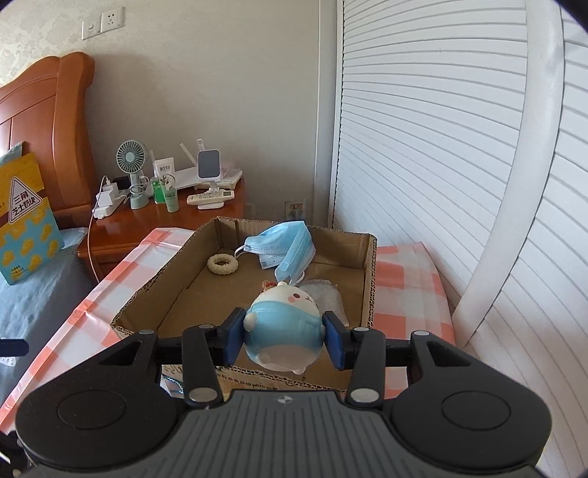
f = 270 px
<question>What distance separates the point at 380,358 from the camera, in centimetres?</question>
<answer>7.4 cm</answer>
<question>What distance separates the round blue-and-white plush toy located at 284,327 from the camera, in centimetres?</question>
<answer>12.2 cm</answer>
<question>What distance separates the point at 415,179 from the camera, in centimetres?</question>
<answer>48.4 cm</answer>
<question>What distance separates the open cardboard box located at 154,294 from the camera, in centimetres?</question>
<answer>30.6 cm</answer>
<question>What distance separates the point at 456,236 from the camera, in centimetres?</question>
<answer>38.3 cm</answer>
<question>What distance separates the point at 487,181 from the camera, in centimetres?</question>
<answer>29.7 cm</answer>
